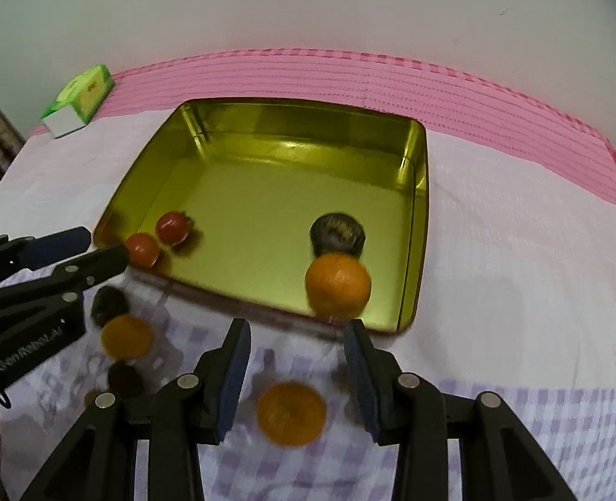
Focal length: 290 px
[request] farther from camera: the round orange located at (337,285) than the point at (393,334)?
[reply] yes
[request] Which sits in front relative to the camera, the point at (345,467) or the point at (411,469)?
[reply] the point at (411,469)
[request] If I'm looking through this camera, how far away is the point at (249,260)?
[reply] 21.7 cm
[request] How much distance separates the camera from the point at (455,475)?
[reply] 13.3 cm
[request] How far off is the point at (439,416) from whoever took this picture?
[reply] 6.0 cm
[request] Distance of the point at (181,412) from the lens?
[reply] 6.2 cm
[request] Estimate the real-world distance between the point at (249,260) and the round orange located at (337,285).
[reply] 8.2 cm
